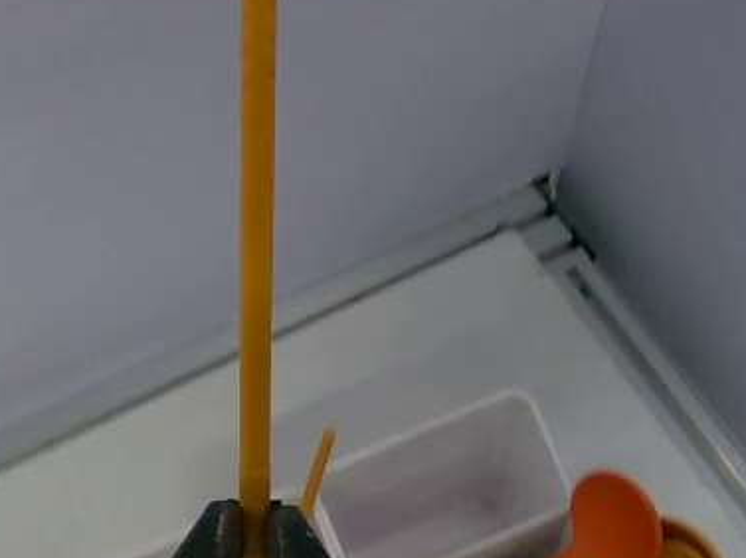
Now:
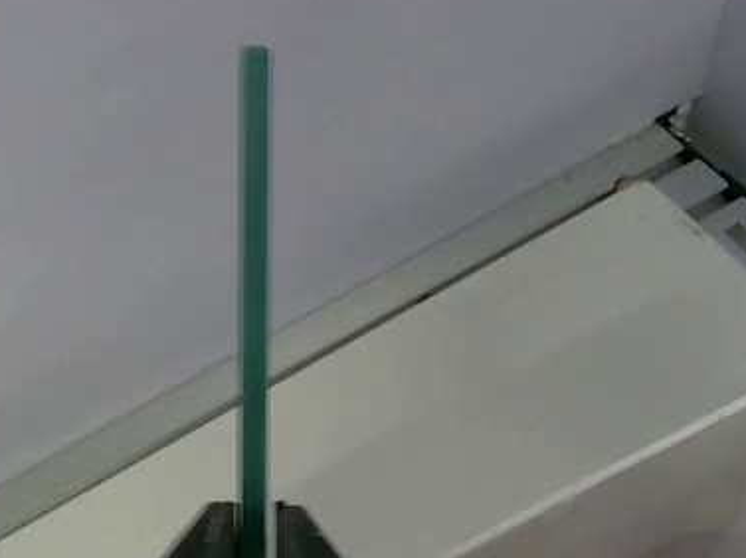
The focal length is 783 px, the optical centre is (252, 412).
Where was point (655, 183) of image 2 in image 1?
[521, 231]
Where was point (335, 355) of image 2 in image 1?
[284, 336]
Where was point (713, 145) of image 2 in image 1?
[570, 205]
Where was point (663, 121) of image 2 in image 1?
[538, 184]
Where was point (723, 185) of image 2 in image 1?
[569, 236]
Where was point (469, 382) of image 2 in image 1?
[374, 364]
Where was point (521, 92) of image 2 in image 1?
[428, 164]
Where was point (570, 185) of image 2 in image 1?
[465, 225]
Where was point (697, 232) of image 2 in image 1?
[540, 272]
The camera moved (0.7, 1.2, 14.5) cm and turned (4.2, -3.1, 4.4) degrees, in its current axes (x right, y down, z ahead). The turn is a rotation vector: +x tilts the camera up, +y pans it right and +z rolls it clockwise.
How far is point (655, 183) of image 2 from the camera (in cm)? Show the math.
In image 1: (521, 231)
Lens distortion: small
Corrected for the turn = (521, 231) rotated by (-4.2, 3.1, -4.4) degrees = (552, 266)
Disparity in x = 552 - 655 = -103 px
Pixels from centre = 552 - 252 = 300 px
Depth = (focal length × move right - pixels from centre × move ahead) / disparity = (783 × 0.7 - 300 × 14.5) / (-103) = (548.1 - 4350) / (-103) = -3801.9 / (-103) = 36.9 cm
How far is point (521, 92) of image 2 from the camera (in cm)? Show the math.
In image 1: (428, 164)
Lens distortion: small
Corrected for the turn = (428, 164) rotated by (-4.2, 3.1, -4.4) degrees = (452, 209)
Disparity in y = 209 - 92 = 117 px
Pixels from centre = 209 - 412 = -203 px
Depth = (focal length × move down - pixels from centre × move ahead) / disparity = (783 × 1.2 - (-203) × 14.5) / 117 = (939.6 - (-2943.5)) / 117 = 3883.1 / 117 = 33.2 cm
